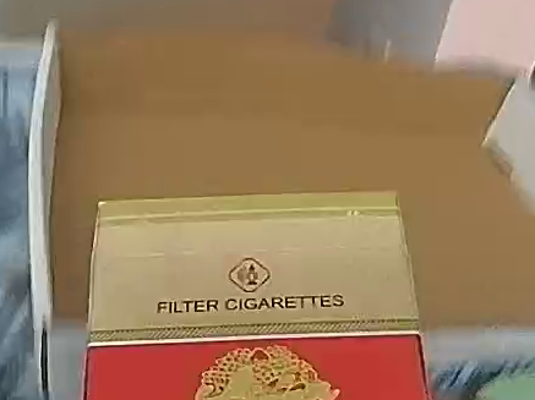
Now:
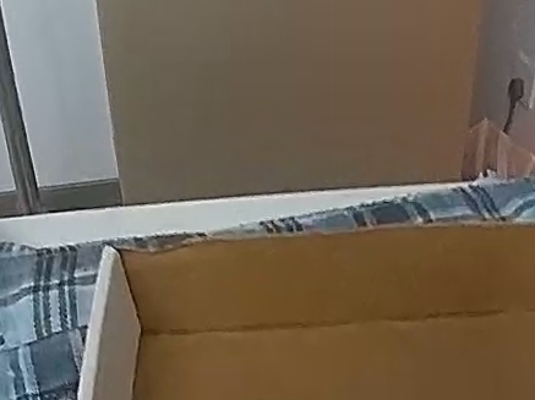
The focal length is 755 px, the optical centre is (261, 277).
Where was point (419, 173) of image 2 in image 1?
hidden
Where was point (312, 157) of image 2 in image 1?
hidden
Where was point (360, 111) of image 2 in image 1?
hidden
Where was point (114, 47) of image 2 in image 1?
out of view
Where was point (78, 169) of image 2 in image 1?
out of view
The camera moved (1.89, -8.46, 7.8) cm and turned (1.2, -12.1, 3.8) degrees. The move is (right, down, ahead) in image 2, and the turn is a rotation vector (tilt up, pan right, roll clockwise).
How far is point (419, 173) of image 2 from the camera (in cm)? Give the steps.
In image 1: hidden, so can't triangulate
Depth ≈ 112.7 cm
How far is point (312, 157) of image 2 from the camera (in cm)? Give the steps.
In image 1: hidden, so can't triangulate
Depth ≈ 108.4 cm
